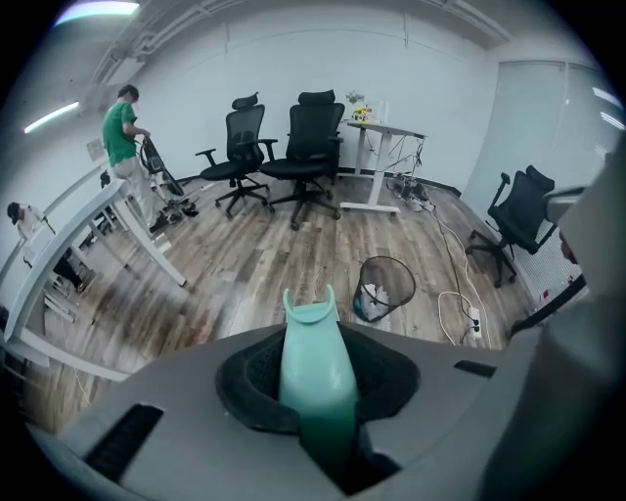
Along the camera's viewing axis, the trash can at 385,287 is 73.4 cm out.
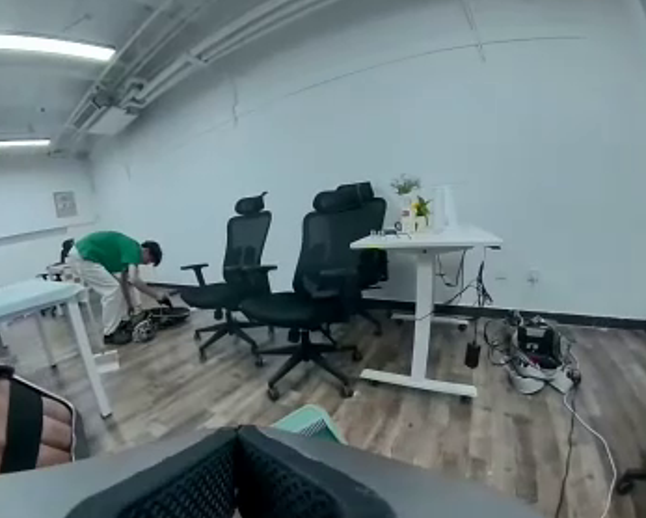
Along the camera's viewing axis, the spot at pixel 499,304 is 222.6 cm out.
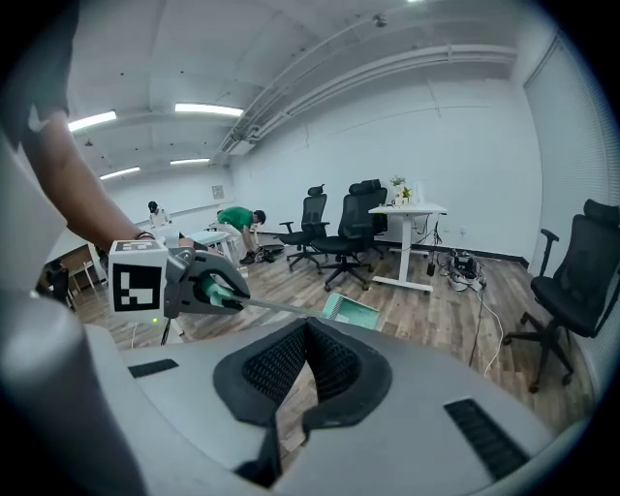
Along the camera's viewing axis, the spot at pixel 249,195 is 487.6 cm out.
